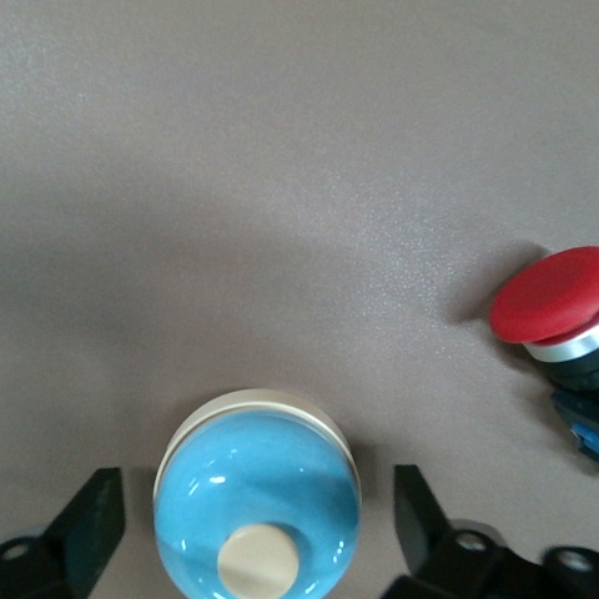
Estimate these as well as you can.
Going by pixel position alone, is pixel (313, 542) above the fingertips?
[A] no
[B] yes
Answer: A
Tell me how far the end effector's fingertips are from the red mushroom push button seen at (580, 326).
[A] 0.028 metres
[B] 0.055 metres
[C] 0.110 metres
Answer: C
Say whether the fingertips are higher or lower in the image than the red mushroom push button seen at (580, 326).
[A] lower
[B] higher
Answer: A
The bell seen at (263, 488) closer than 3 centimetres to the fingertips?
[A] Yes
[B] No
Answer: B
